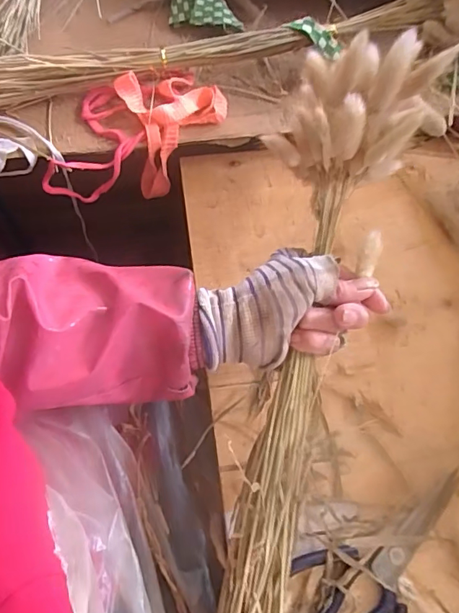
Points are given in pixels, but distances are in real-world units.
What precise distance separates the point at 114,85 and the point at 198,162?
0.110m

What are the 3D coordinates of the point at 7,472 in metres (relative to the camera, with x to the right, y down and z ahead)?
(-0.110, 0.080, 0.221)

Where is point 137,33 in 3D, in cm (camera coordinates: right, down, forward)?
(-10.4, -29.7, 49.2)

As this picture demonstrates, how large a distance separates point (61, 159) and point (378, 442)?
1.222 ft

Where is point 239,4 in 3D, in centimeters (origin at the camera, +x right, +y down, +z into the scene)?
(0.5, -32.5, 50.3)

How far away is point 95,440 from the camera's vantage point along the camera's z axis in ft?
1.234

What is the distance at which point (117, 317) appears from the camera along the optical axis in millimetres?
313

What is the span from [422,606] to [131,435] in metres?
0.249

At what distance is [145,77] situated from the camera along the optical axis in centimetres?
44.8

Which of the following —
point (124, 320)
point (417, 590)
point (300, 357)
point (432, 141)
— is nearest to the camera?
point (124, 320)

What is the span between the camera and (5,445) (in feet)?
0.748

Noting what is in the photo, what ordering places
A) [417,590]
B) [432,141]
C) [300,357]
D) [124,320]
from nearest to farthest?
1. [124,320]
2. [300,357]
3. [417,590]
4. [432,141]

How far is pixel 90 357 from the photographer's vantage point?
0.315 metres

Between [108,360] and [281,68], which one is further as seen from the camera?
[281,68]

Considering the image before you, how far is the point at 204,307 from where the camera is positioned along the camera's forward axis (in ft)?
1.122

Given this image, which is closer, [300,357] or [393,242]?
[300,357]

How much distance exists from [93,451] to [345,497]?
20.5 centimetres

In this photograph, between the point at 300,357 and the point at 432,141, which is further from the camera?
the point at 432,141

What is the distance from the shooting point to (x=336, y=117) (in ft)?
1.176

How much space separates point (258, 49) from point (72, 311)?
0.312m

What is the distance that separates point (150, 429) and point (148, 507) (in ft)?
0.209

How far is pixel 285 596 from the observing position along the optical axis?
13.54 inches

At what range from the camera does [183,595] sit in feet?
1.242
